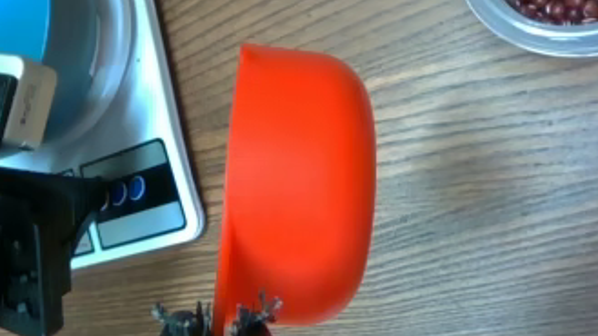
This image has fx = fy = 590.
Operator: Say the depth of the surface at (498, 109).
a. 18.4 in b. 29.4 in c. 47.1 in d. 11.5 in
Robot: d
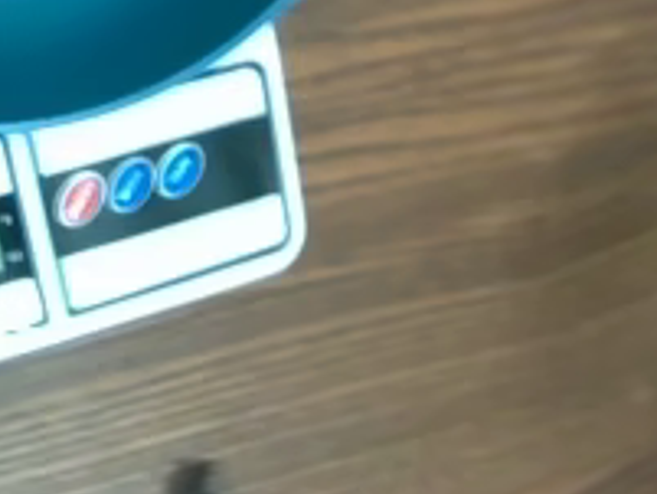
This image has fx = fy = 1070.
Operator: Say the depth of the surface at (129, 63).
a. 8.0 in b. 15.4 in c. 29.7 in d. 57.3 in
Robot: a
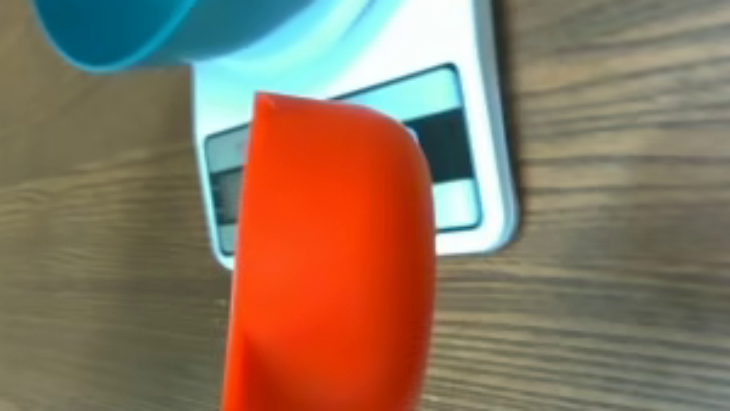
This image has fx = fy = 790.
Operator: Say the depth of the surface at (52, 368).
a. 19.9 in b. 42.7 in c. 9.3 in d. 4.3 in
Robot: a
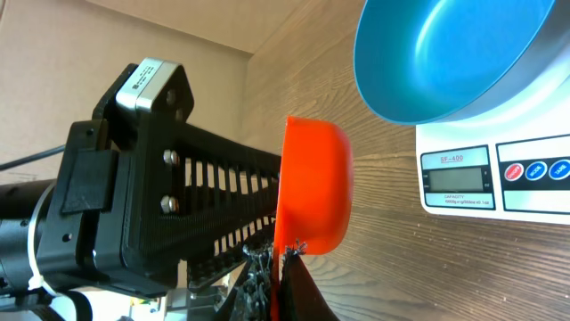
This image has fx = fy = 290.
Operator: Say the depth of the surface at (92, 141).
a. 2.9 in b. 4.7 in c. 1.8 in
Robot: b
